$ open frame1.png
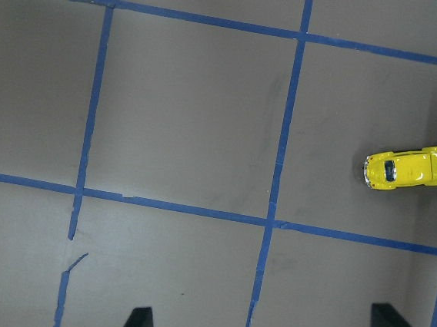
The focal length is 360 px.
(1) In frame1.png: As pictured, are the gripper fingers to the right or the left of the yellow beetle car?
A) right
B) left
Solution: B) left
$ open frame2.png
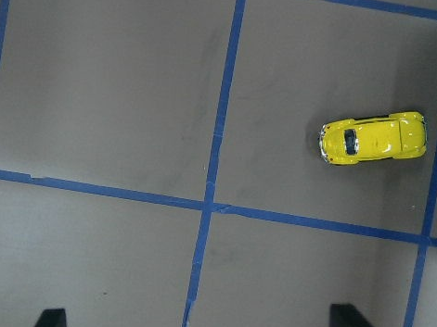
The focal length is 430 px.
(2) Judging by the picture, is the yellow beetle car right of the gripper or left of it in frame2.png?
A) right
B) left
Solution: A) right
